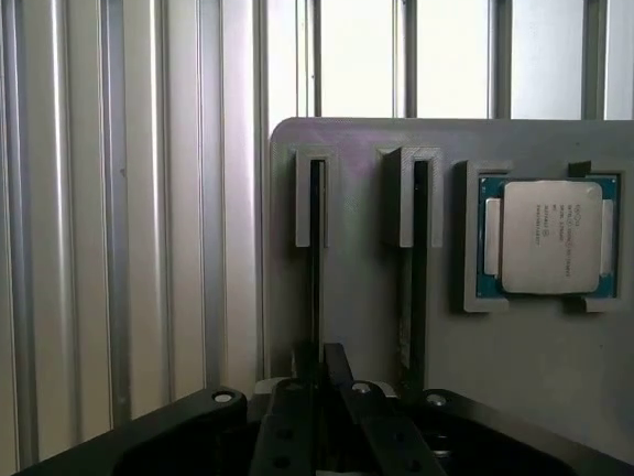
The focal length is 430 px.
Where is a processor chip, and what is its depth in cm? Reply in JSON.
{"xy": [551, 218], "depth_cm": 15.9}
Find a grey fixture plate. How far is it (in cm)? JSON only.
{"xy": [551, 363], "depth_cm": 17.6}
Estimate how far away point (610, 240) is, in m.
0.162
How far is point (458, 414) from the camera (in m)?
0.095
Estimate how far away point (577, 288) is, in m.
0.161
